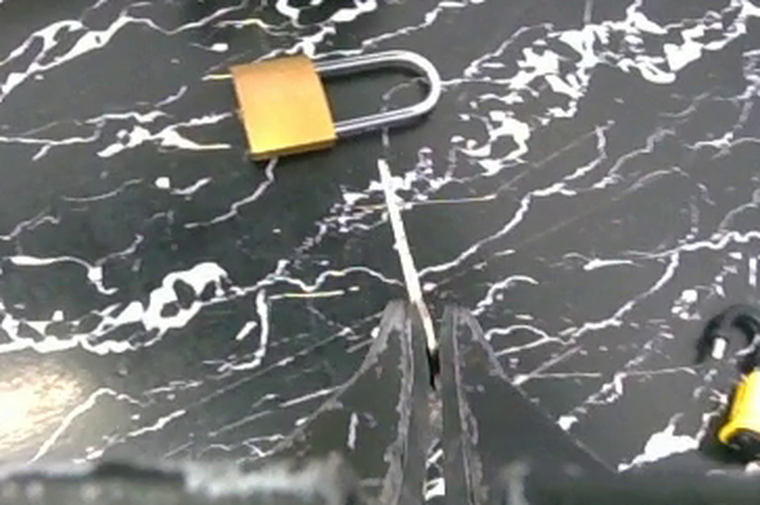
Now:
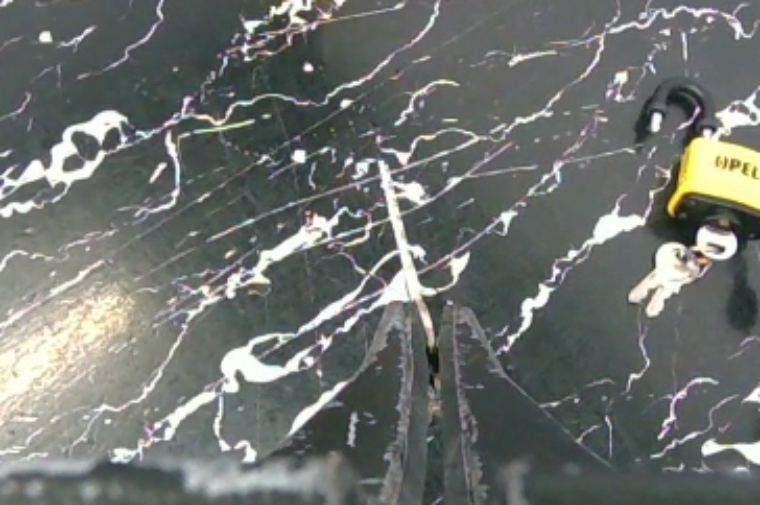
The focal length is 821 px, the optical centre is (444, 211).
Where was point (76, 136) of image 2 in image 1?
[176, 284]
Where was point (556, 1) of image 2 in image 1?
[636, 211]
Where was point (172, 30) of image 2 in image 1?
[278, 191]
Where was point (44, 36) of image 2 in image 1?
[162, 181]
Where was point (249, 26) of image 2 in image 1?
[349, 197]
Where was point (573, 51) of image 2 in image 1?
[646, 262]
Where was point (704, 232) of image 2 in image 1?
[753, 466]
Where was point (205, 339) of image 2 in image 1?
hidden
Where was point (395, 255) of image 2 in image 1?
hidden
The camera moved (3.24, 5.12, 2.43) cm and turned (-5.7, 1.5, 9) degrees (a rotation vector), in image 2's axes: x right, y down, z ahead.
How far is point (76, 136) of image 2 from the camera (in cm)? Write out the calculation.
In image 1: (176, 284)
Lens distortion: small
Corrected for the turn = (176, 284) rotated by (5.7, -1.5, -9) degrees = (162, 246)
Shift in y = 246 − 136 = 110 px
Pixels from centre = 246 − 211 = 35 px
Depth = (focal length × move down − pixels from centre × move ahead) / shift = (821 × 5.12 − 35 × 2.43) / 110 = (4203.52 − 85.05) / 110 = 4118.47 / 110 = 37.4 cm
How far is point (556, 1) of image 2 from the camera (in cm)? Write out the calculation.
In image 1: (636, 211)
Lens distortion: small
Corrected for the turn = (636, 211) rotated by (5.7, -1.5, -9) degrees = (606, 101)
Shift in y = 101 − 1 = 100 px
Pixels from centre = 101 − 211 = -110 px
Depth = (focal length × move down − pixels from centre × move ahead) / shift = (821 × 5.12 − (-110) × 2.43) / 100 = (4203.52 − (-267.3)) / 100 = 4470.82 / 100 = 44.7 cm
